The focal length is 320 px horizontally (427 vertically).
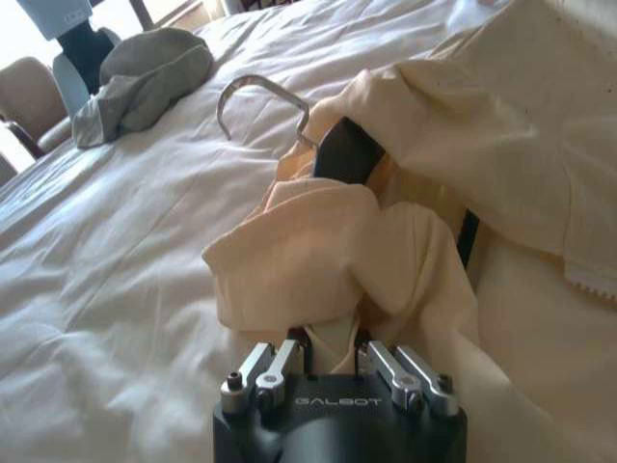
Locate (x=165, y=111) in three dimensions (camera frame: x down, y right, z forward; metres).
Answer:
(-0.238, -0.371, 0.793)

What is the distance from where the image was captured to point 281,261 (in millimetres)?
208

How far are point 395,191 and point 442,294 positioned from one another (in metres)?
0.068

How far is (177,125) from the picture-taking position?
660 mm

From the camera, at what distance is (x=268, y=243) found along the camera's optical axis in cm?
21.5

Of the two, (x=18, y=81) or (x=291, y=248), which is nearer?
(x=291, y=248)

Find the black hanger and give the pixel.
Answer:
[346, 150]

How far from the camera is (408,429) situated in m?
0.112

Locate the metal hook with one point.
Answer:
(253, 79)

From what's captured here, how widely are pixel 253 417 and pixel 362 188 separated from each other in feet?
0.410

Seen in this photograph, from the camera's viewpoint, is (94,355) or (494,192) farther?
(94,355)

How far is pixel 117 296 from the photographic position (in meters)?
0.359

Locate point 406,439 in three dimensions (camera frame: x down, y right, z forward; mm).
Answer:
(52, 33, 108)

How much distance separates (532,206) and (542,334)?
6.1cm

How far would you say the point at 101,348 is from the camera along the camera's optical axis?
0.319m

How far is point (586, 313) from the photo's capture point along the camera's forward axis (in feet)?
0.554

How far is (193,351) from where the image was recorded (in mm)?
269

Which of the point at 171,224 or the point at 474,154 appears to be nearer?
the point at 474,154

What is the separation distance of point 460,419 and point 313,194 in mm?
128
